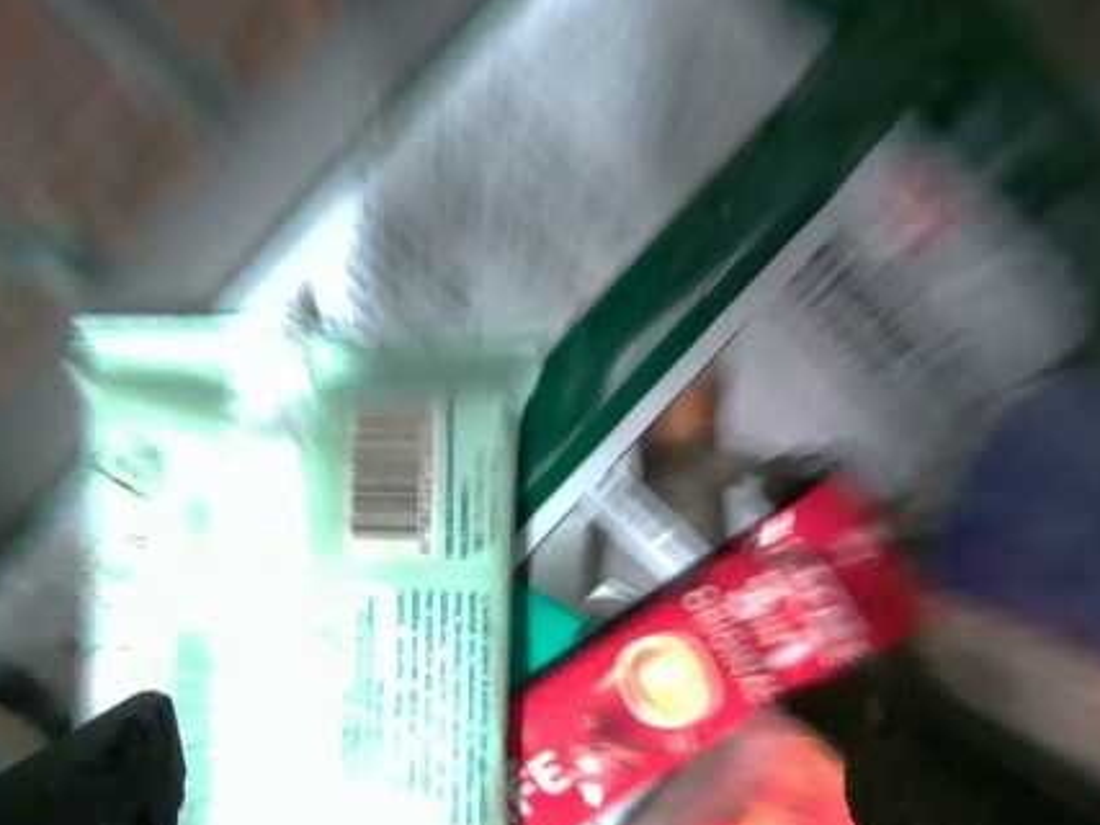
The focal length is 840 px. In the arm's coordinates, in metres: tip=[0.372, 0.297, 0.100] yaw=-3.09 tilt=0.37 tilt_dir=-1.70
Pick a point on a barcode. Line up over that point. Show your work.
Barcode: at (390, 467)
Going straight down, the gripper lands at: (484, 585)
Gap right in the image ≈ -0.018 m
Gap up in the image ≈ 0.022 m
Image right, in the arm's axes = (cos(yaw), sin(yaw)) = (cos(-3.09), sin(-3.09)) = (-0.999, -0.052)
Image up, in the arm's axes = (-sin(yaw), cos(yaw)) = (0.052, -0.999)
Move = gap right × image right + gap up × image up = -0.018 × (-0.999, -0.052) + 0.022 × (0.052, -0.999) = (0.019, -0.021) m
New position = tip + move = (0.372, 0.297) + (0.019, -0.021) = (0.391, 0.276) m
Distance to move = √(0.019² + (-0.021)²) = 0.028 m
Already lined up (within 0.02 m)? 0.028 ≥ 0.02, so no
